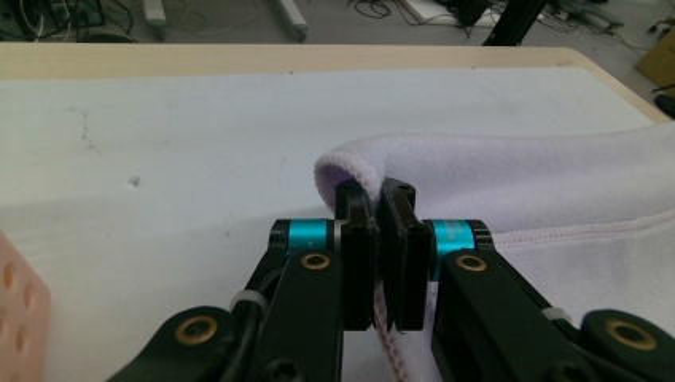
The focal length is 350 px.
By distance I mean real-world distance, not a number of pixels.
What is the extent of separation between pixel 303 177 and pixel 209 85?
0.104 metres

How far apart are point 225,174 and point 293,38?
5.160 ft

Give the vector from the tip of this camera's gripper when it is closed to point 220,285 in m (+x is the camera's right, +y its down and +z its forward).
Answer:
(-0.064, 0.037, 0.048)

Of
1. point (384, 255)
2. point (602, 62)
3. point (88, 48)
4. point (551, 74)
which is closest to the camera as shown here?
point (384, 255)

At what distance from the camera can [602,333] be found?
53 millimetres

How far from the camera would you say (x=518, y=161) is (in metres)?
0.190

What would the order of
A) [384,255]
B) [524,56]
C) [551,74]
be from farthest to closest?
[524,56], [551,74], [384,255]

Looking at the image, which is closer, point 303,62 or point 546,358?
point 546,358

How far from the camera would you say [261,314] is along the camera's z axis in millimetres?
64

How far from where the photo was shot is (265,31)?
5.224 ft

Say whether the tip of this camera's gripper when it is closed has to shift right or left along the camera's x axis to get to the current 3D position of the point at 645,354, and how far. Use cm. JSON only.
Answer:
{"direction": "right", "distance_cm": 3.4}

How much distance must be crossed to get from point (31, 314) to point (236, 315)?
111 millimetres

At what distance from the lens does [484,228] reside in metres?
0.083

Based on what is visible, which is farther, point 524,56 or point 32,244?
point 524,56

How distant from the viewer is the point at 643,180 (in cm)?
23.1

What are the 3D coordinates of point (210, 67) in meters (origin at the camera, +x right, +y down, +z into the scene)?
(-0.098, -0.096, 0.267)

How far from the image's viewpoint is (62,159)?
0.182m

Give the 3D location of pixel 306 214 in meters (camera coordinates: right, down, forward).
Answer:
(-0.018, 0.013, 0.199)

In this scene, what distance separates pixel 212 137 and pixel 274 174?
0.047 m

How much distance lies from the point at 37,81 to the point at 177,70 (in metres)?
0.083

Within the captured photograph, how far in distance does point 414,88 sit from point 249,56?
0.148 m

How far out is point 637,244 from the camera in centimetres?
21.4

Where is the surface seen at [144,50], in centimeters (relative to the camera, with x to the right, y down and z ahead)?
(-15.6, -11.4, 27.7)

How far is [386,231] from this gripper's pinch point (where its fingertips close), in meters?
0.025

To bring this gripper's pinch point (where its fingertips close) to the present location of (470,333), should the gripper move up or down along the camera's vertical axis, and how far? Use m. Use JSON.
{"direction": "down", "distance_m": 0.017}

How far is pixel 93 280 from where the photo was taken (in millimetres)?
149

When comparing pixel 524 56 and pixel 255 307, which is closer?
pixel 255 307
